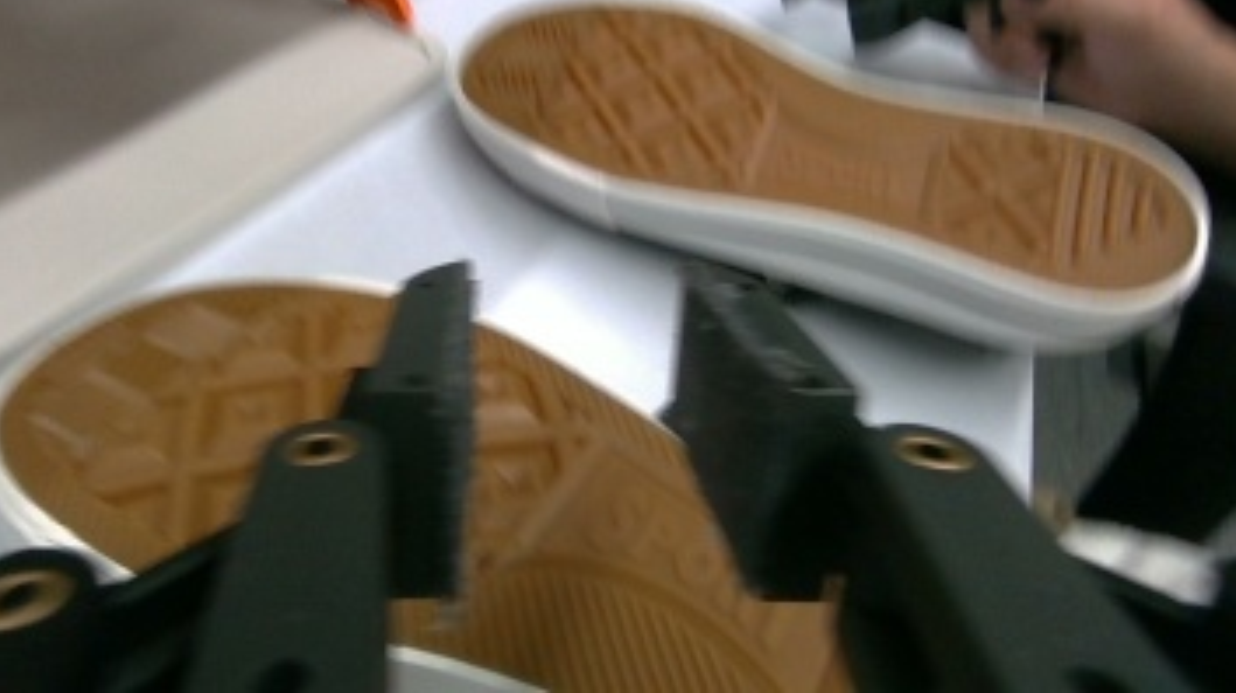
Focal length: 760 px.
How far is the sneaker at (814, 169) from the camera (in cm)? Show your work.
True span ≈ 24.9 cm
Edge pixels: (451, 73), (1200, 271)
Span in pixels = √((1200 - 451)² + (271 - 73)²) = 775 px
Distance from the camera = focal length × true span / span in pixels = 760 × 24.9 / 775 = 24.4 cm
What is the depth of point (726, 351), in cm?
8.6
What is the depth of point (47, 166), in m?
0.26
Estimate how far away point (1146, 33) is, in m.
0.35
